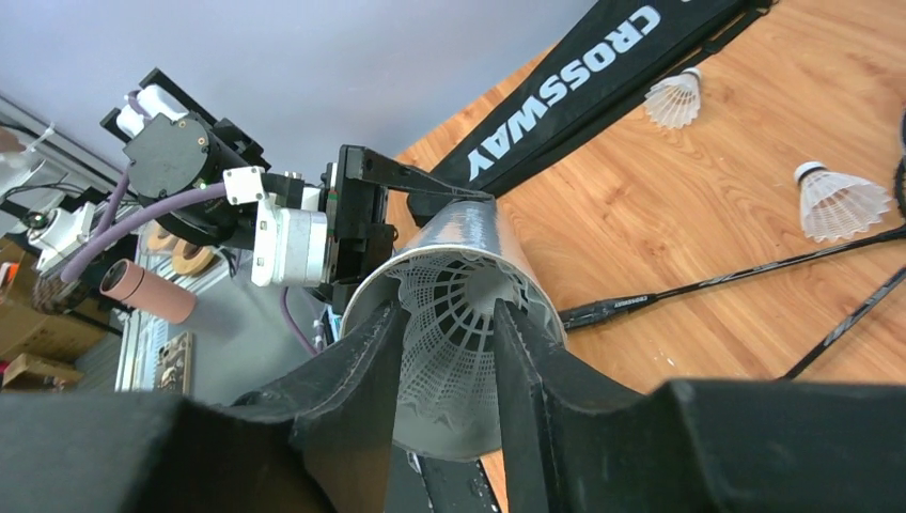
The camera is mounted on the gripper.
### After a horizontal flip of the picture, which one should I tell a viewer is the rightmost, the shuttlecock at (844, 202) or the tube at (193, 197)?
The tube.

### After rotating the image 180 degrees, does the shuttlecock appear to the left of the tube?
Yes.

### When rendering a z-buffer whose values increase with distance from the camera, which has the larger value, the shuttlecock or the tube?
The shuttlecock.

### For which would a laser rangefinder at the camera measure a longer light flight time: the shuttlecock or the tube?
The shuttlecock.

